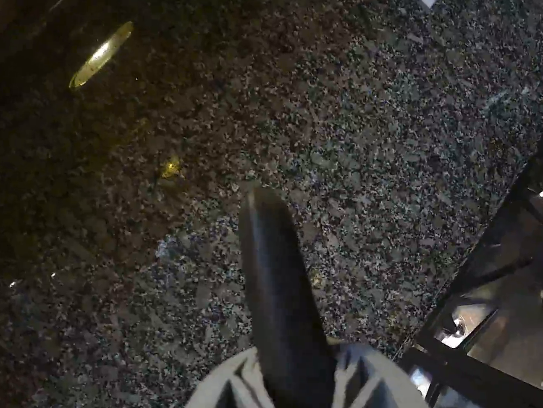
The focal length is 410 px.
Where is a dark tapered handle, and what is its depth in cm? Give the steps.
Location: (288, 328)
Edges: (258, 357), (325, 339)
Size in pixels = √((325 - 258)² + (357 - 339)²) = 69 px
Physical size ≈ 1.8 cm
Depth = focal length × physical size / size in pixels = 410 × 1.8 / 69 = 10.7 cm
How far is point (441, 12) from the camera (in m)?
0.549
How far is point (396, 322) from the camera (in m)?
0.515
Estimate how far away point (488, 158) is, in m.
0.559
